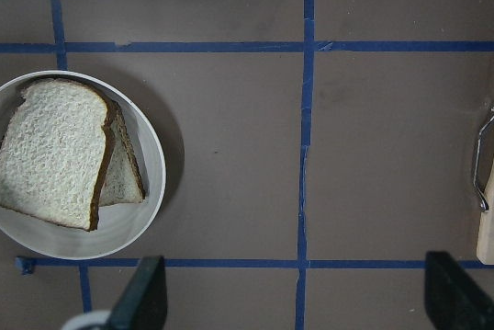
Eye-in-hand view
### How do I reposition the tool tip sideways and up or down so it's aimed at the bread at 66,134?
Left by 7.7 inches / up by 0.3 inches.

### What lateral offset do the fingertips have to make up to be aligned with the plate at 123,223?
Left by 6.2 inches.

### What's the z-distance of the bread at 66,134 from the camera?
15.9 inches.

### The plate at 123,223: still ahead of the fingertips after they advance 7 inches in the direction they face?
Yes.

